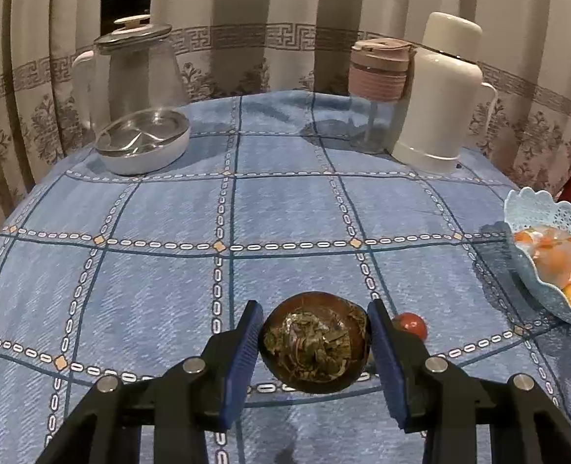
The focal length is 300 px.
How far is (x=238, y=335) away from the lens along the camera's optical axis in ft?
0.315

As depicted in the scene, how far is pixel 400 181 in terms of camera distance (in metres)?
0.376

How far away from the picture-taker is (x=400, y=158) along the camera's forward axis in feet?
1.426

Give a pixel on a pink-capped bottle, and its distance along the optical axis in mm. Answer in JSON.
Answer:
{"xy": [377, 98], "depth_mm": 381}

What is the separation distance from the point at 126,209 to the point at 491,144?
0.742m

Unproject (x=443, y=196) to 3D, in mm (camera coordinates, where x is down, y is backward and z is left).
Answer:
(-47, -354, -205)

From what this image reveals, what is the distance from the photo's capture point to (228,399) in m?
0.070

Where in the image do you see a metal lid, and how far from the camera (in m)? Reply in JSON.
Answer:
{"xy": [141, 139], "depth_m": 0.374}

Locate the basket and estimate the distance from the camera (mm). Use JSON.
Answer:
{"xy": [528, 200], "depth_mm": 290}

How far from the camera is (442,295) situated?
236mm

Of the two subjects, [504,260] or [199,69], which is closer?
[504,260]

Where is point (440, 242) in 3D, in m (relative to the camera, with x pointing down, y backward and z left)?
(0.012, -0.288, -0.162)

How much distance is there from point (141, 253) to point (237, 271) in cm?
9.3

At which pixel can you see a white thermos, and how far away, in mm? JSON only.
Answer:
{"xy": [440, 87], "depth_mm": 342}

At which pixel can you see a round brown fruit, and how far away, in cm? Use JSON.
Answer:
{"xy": [315, 342], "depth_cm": 10.0}

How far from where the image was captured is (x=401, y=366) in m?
0.076

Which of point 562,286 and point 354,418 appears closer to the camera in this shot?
point 354,418

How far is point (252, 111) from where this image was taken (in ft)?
1.588

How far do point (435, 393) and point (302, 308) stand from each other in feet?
0.189

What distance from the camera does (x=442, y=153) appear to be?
1.320ft

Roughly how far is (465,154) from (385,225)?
12.74 inches

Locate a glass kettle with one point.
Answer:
(137,69)

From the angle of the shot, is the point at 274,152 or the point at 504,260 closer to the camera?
the point at 504,260
